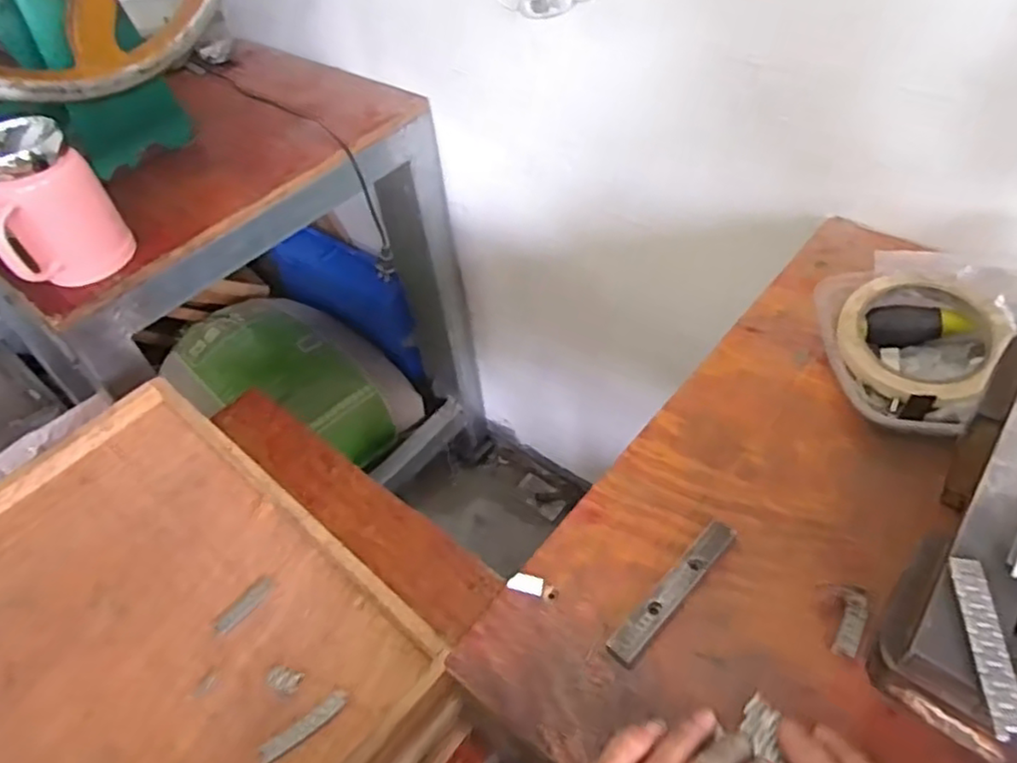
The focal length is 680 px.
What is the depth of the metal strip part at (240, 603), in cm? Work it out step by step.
Edge pixels: (215, 632), (271, 579)
Real size: about 5.6 cm
Size in the image = sqrt((271 - 215)^2 + (632 - 579)^2) = 77 px
Distance from the camera = focal length * real size / size in the image = 680 * 5.6 / 77 = 49.5 cm
